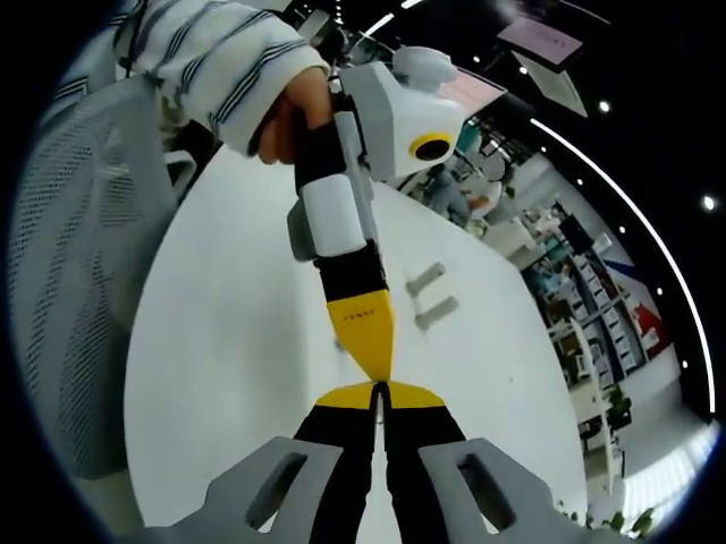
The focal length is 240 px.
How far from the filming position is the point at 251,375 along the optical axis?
0.165 m

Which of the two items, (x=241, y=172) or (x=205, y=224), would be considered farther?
(x=241, y=172)

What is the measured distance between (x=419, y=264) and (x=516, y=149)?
6.066 m

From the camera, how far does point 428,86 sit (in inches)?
4.02

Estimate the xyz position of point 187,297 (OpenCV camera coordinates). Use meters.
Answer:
(-0.162, 0.018, 0.162)

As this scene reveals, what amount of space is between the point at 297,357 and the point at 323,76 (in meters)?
0.217

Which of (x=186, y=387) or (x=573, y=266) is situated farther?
(x=573, y=266)

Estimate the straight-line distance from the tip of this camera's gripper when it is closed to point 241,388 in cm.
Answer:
11.6

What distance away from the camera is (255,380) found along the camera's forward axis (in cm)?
16.5

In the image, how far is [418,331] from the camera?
32.0cm

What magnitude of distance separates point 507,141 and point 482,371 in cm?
608.0

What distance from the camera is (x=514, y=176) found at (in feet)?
15.654

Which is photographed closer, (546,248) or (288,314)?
(288,314)

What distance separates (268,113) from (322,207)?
80 mm

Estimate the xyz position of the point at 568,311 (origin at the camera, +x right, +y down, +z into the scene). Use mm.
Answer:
(3933, 689, 3665)

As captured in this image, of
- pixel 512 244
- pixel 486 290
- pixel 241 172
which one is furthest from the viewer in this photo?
pixel 512 244

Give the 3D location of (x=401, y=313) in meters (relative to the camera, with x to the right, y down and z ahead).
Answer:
(0.036, 0.049, 0.322)

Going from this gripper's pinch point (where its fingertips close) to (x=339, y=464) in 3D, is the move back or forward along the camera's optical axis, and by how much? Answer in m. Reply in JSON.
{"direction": "back", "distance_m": 0.077}

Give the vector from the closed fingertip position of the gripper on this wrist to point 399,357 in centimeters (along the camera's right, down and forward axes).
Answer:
(2.6, 3.4, 14.7)

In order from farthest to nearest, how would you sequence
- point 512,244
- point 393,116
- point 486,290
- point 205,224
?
point 512,244 → point 486,290 → point 205,224 → point 393,116

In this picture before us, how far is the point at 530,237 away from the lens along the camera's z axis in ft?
9.956

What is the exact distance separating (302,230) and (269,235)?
0.174 metres

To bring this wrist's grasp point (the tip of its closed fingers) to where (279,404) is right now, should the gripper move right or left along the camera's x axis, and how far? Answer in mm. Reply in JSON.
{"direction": "left", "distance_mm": 81}

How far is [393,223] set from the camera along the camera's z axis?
0.457 meters

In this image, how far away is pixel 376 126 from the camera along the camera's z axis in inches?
3.96

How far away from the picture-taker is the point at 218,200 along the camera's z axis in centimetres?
23.6

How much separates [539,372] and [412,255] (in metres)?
0.520
